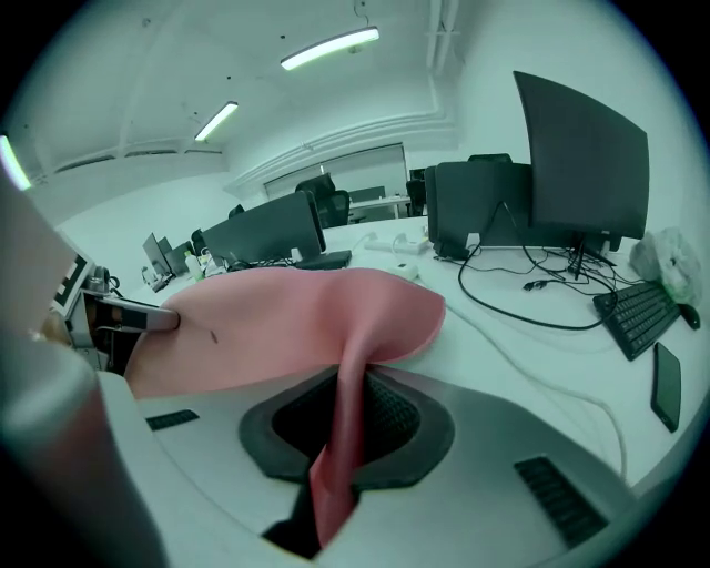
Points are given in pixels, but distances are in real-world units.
I want to know how far the point at (249, 159) is from the point at (243, 156). Going straight from the point at (249, 159) to the point at (243, 156) covers 0.21 m.
What's nearer the camera in this picture, the point at (243, 156) or the point at (308, 240)? Comparing how far the point at (243, 156) and the point at (308, 240) are from the camera, the nearer is the point at (308, 240).
Depth to the point at (442, 159), please. The point at (442, 159) has a depth from the camera of 2.48 m.
The point at (485, 300): more than 0.1 m from the lens or not? Answer yes or no. Yes.
Range to the point at (446, 344)? The point at (446, 344) appears at a camera distance of 0.21 m.
